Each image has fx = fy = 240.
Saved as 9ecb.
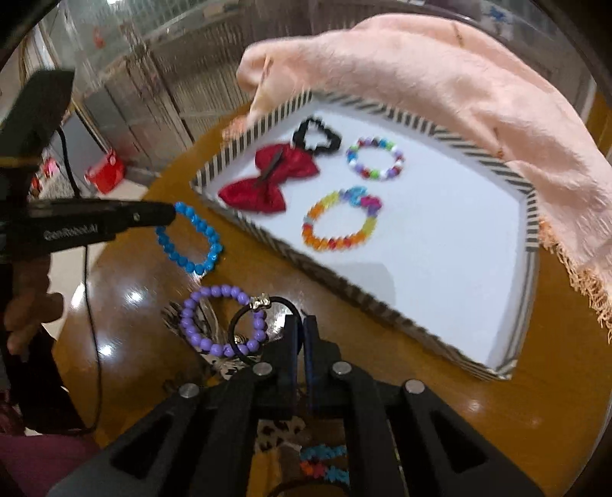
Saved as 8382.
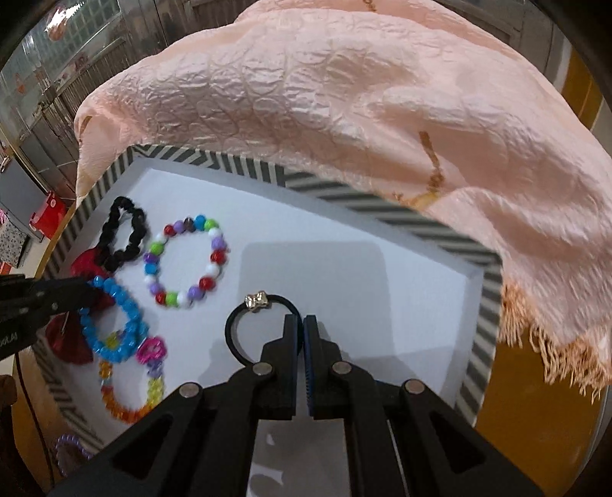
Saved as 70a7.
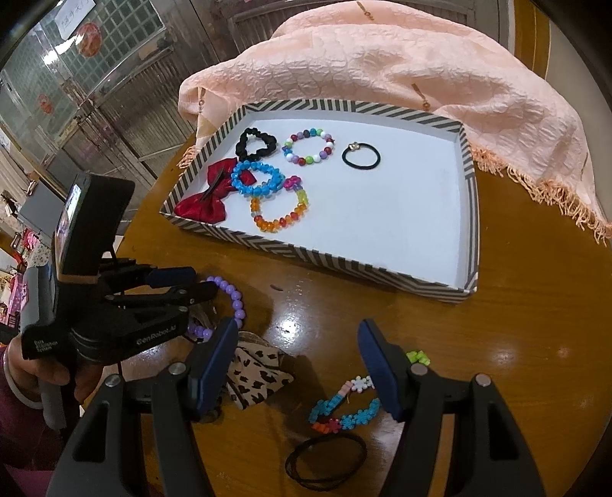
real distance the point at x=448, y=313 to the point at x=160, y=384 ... 19.8 centimeters.
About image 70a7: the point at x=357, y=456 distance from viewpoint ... 12.8 centimeters.
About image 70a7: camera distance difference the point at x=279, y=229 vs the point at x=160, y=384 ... 17.0 centimeters.
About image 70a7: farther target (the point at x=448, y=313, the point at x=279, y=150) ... The point at x=279, y=150.
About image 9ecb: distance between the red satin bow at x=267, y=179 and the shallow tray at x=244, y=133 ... 7.5 centimeters.
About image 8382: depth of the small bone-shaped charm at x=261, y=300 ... 13.2 centimeters.
